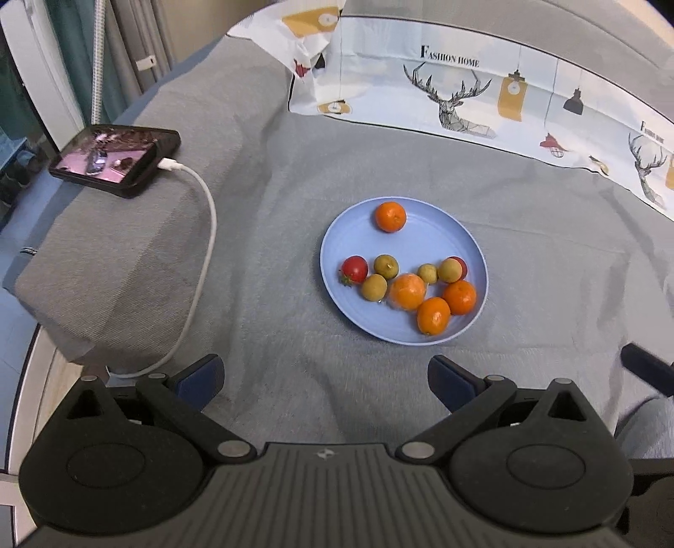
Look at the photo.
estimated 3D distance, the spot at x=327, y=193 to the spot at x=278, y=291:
6.4in
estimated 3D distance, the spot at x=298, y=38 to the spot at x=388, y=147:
10.6in
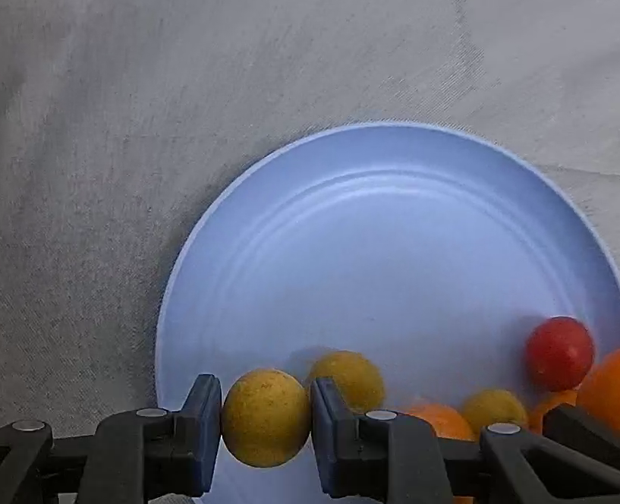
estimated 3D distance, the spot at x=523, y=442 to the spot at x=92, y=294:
7.1in
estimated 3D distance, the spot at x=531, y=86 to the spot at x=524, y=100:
0.5in
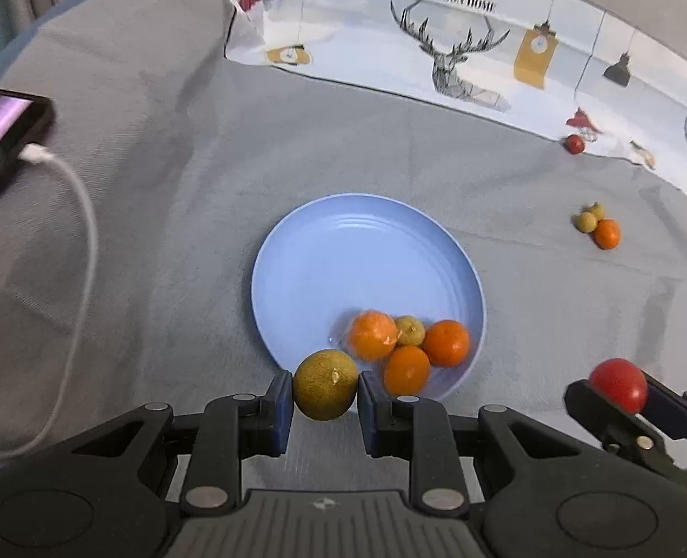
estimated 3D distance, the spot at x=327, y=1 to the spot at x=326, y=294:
18.2in
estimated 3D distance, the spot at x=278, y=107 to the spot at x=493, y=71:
14.3in
